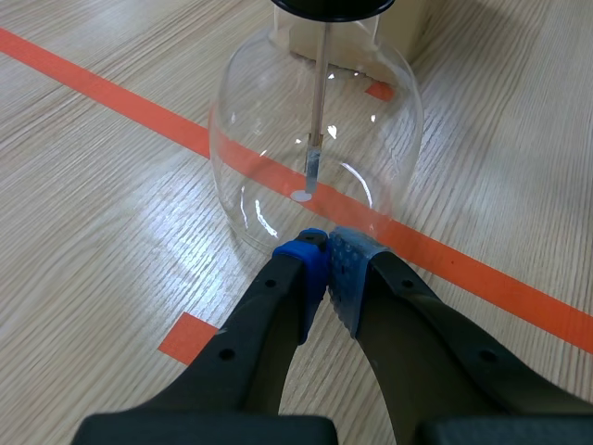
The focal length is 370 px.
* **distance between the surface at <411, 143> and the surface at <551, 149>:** 9.6 cm.
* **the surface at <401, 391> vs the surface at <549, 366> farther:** The surface at <549, 366>.
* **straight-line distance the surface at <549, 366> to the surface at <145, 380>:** 18.1 cm.
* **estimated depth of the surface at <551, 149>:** 24.1 cm.
